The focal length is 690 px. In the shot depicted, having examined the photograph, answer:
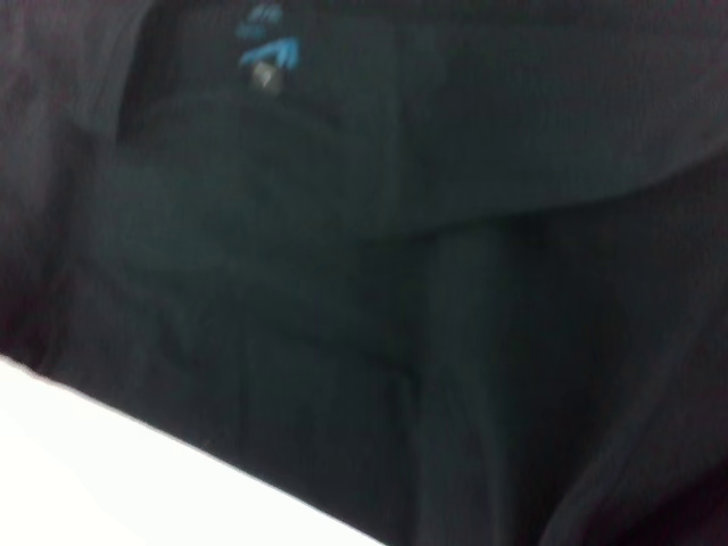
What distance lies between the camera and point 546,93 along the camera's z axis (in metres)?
0.261

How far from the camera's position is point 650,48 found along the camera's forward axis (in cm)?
24.6

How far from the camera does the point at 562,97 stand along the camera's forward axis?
10.14 inches

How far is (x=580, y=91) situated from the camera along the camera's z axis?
25.5 centimetres

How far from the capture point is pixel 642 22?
249 mm

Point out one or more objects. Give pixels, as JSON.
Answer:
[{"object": "label", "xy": [267, 51]}]
